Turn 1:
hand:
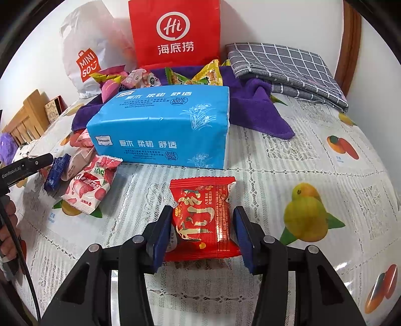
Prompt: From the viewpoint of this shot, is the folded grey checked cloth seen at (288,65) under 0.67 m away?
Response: yes

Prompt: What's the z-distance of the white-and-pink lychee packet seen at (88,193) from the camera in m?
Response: 0.118 m

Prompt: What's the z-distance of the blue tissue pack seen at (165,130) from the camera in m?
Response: 0.128 m

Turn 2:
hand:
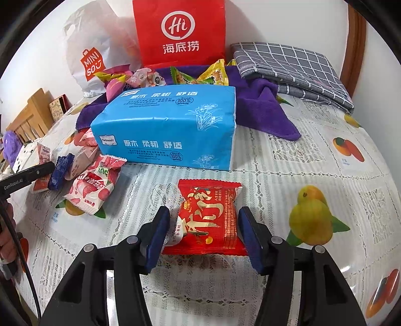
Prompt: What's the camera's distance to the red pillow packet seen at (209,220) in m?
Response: 0.100 m

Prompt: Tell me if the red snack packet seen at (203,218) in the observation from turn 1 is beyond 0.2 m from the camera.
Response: no

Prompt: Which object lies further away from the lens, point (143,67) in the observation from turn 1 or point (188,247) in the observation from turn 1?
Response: point (143,67) in the observation from turn 1

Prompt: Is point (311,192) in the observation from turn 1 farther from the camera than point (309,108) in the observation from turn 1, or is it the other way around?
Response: point (309,108) in the observation from turn 1

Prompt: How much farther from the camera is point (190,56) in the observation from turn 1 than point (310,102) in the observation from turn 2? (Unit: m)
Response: 0.046 m

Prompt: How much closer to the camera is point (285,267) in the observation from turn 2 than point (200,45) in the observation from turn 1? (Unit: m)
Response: 0.238 m

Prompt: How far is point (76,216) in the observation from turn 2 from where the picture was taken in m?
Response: 0.119 m

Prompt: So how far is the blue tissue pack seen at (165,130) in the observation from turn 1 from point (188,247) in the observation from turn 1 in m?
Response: 0.095 m

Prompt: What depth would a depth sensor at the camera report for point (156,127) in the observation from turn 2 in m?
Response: 0.126 m

